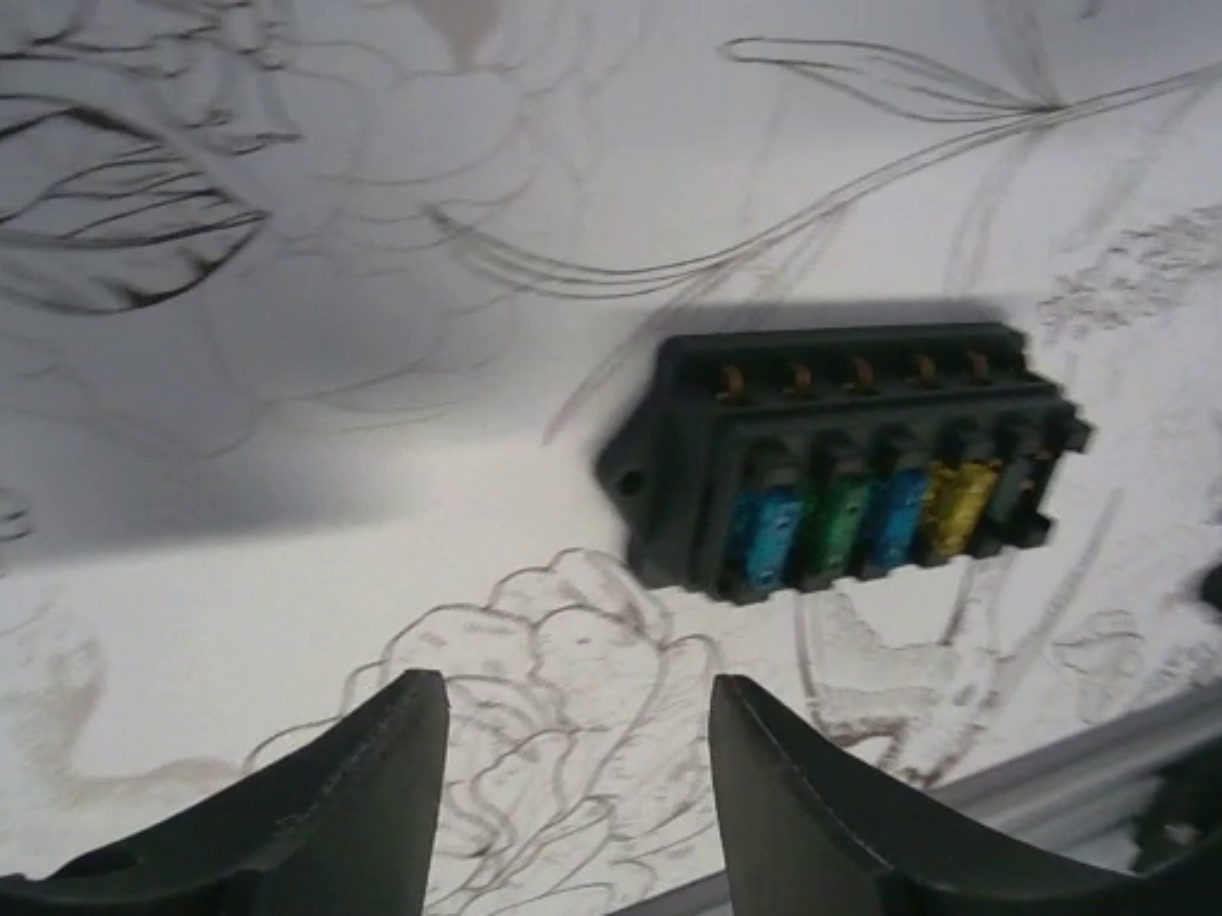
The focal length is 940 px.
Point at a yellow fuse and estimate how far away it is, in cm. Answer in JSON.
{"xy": [960, 489], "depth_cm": 18.5}
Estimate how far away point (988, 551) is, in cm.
20.2
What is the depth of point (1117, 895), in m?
0.04
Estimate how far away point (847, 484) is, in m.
0.17
